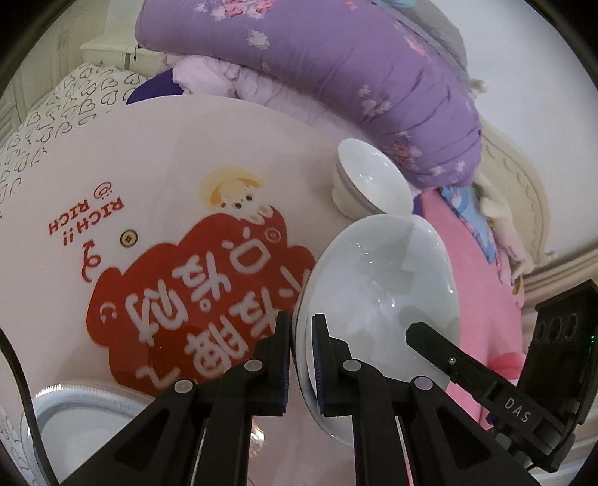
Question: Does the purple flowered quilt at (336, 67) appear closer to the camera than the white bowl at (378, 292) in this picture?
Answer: No.

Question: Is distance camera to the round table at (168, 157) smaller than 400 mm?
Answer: Yes.

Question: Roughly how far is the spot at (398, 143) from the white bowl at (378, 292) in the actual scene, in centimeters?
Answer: ~50.8 cm

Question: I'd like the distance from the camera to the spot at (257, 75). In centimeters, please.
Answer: The depth is 50.7 cm.

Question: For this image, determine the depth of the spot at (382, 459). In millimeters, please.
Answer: It's roughly 40 mm from the lens.

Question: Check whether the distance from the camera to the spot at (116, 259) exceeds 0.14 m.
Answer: Yes.

